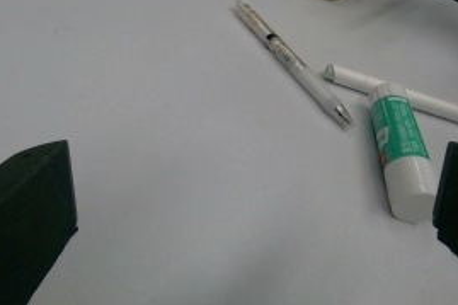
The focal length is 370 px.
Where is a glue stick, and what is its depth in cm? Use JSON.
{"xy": [411, 178], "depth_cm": 19.0}
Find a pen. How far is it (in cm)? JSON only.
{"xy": [312, 82], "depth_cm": 25.4}
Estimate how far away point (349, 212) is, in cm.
19.5
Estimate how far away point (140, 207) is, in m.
0.165
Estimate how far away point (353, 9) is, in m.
0.393
